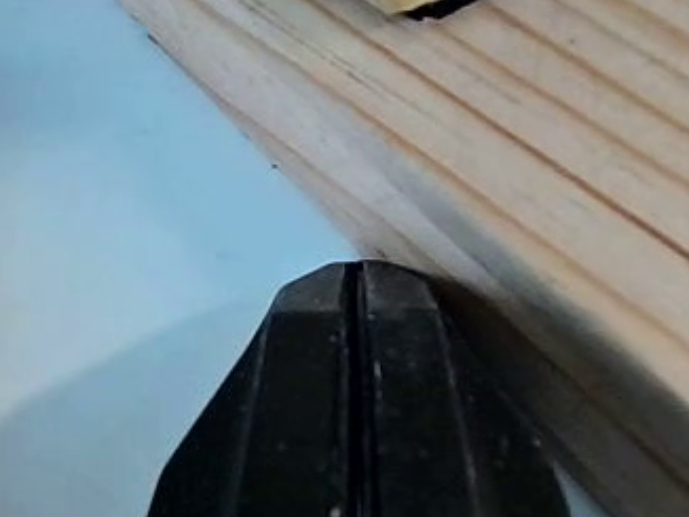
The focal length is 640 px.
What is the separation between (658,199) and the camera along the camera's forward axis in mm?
76

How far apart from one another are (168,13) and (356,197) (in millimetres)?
54

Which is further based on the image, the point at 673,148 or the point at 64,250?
the point at 64,250

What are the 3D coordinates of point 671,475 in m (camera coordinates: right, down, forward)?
(0.036, 0.024, 0.072)

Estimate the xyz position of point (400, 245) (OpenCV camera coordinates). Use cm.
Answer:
(0.8, -0.2, 9.0)

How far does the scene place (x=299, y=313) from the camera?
0.079 metres

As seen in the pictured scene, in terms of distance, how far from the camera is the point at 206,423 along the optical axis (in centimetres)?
6.7

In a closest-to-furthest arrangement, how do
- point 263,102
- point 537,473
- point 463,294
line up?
1. point 537,473
2. point 463,294
3. point 263,102

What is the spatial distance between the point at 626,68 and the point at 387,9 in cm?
3.3

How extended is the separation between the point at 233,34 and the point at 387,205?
4.0 centimetres

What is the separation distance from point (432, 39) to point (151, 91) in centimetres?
6.1

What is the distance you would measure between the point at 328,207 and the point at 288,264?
0.038 ft

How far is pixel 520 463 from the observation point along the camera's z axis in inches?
2.48

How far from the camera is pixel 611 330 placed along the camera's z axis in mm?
68

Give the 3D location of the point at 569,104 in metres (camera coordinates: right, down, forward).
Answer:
(0.030, -0.020, 0.084)

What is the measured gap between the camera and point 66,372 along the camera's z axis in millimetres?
96

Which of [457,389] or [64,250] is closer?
[457,389]

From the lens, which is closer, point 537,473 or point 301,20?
point 537,473

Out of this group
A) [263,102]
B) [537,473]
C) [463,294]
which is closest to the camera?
[537,473]

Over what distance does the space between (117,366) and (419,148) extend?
5.6 cm

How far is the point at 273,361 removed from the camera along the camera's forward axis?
7.2cm

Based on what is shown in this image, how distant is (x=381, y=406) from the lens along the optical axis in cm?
6.6

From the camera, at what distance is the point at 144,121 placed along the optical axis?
121mm
